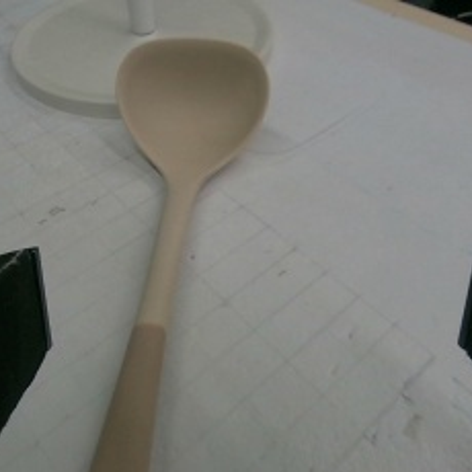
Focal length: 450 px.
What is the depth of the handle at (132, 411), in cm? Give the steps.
Physical size ≈ 1.7 cm
Endpoints: (112, 405), (155, 418)
Size in pixels = √((155 − 112)² + (418 − 405)²) = 45 px
Depth = focal length × physical size / size in pixels = 450 × 1.7 / 45 = 17.0 cm
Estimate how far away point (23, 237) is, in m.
0.236
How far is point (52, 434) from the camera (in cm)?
16.9
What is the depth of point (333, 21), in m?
0.388
